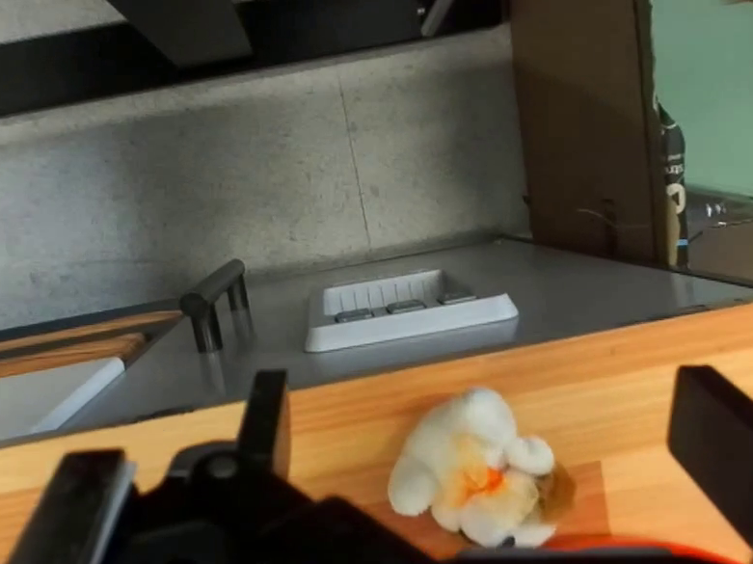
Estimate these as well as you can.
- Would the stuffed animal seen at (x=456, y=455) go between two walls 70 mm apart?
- Yep.
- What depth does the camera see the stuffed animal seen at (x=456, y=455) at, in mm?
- It's about 213 mm away.
